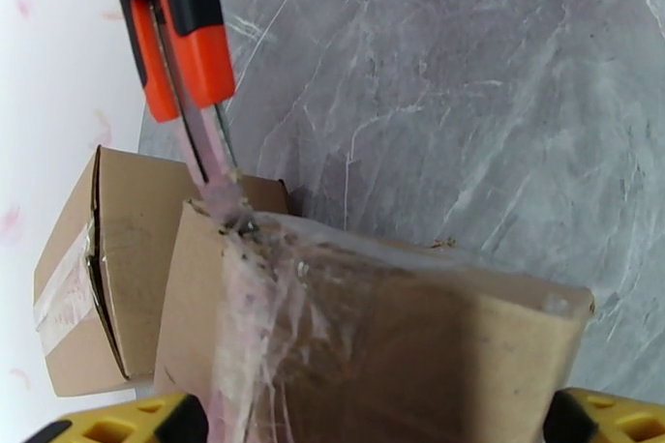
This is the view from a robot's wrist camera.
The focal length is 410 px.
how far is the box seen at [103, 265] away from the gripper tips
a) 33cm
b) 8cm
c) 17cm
c
